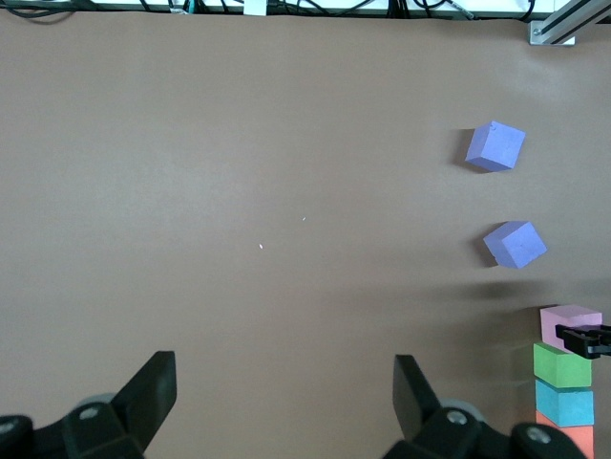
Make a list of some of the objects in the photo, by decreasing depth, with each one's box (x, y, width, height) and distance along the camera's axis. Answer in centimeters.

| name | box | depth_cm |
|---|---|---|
| orange cube | [536, 411, 58, 48] | 62.5 |
| light blue cube | [536, 379, 59, 48] | 62.1 |
| green cube | [534, 342, 58, 46] | 61.8 |
| purple cube | [484, 221, 63, 48] | 60.7 |
| purple cube | [466, 120, 60, 52] | 59.8 |

